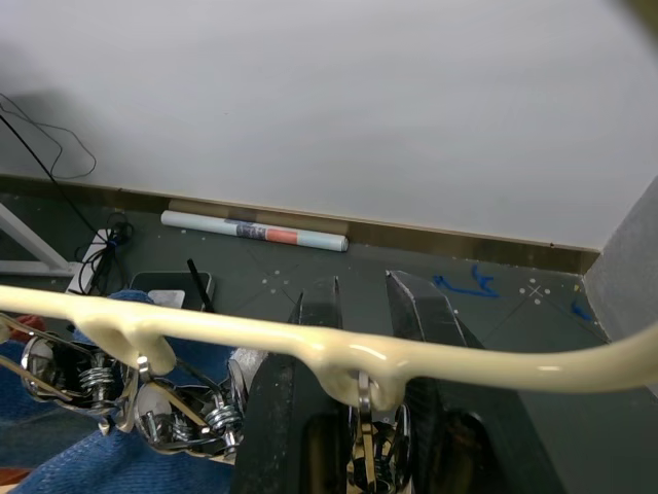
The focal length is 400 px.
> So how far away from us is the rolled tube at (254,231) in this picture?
119.7 cm
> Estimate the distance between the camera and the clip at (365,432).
6.9 cm
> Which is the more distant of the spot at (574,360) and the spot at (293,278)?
the spot at (293,278)
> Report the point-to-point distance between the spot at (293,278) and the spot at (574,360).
106.3 cm
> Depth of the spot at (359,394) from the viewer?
6.4 cm
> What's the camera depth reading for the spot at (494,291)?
104.2 cm
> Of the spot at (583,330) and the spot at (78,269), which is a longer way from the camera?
the spot at (78,269)
